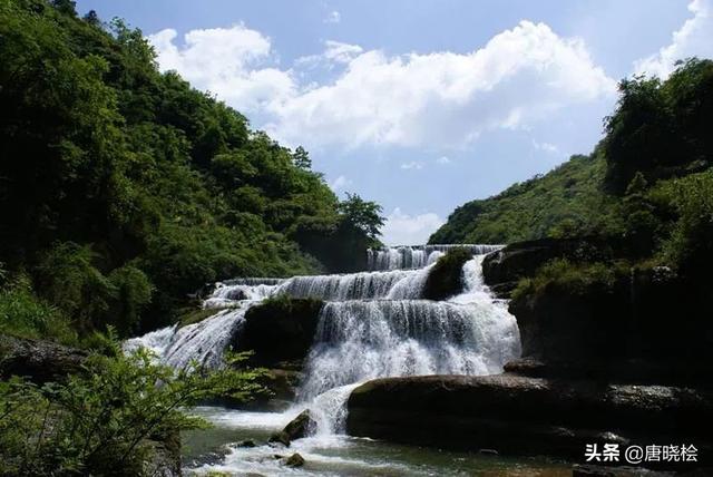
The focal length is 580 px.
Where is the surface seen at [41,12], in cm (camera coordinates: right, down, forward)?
(-2649, -1899, 4909)

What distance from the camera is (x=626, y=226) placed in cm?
1858

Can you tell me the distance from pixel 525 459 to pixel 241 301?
1778cm

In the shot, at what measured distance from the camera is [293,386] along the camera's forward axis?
1827 centimetres

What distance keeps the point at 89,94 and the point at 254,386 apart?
53.7 feet

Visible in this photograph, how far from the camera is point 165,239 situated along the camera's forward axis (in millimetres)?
33531

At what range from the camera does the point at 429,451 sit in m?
12.0

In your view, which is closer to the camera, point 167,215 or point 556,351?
point 556,351

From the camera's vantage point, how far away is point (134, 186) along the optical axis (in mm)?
23250

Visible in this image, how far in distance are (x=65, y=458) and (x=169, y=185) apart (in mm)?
41675

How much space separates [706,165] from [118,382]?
26.1 metres

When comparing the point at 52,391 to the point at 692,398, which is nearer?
the point at 52,391

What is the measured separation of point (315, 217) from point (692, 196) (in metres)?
34.6

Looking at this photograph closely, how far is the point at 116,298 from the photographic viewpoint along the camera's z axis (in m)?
21.9

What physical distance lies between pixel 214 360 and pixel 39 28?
11.5 metres

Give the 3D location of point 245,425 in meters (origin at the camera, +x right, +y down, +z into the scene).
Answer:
(-2.85, 4.80, 15.00)

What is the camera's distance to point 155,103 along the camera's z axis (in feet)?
183

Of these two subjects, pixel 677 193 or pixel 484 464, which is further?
pixel 677 193

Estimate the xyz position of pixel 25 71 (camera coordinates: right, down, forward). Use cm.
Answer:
(-890, -447, 1566)

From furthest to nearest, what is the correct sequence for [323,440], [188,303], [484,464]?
[188,303]
[323,440]
[484,464]

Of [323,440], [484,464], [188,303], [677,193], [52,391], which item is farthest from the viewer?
[188,303]

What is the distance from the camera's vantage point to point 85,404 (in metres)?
3.57

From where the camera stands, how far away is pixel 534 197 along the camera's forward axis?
63.7m
